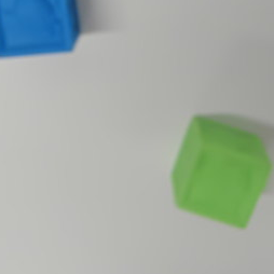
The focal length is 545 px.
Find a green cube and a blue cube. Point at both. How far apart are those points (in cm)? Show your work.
Green cube: pixel (221, 172), depth ~ 38.8 cm
Blue cube: pixel (34, 11), depth ~ 36.9 cm
Offset across the image ~ 17.2 cm
Depth offset = 38.8 - 36.9 = 1.9 cm
Total distance = sqrt(offset across the image**2 + depth offset**2) = sqrt(17.2**2 + 1.9**2) = 17.3 cm
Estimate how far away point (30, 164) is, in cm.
44.9
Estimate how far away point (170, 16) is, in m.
0.415
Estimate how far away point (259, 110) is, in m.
0.430
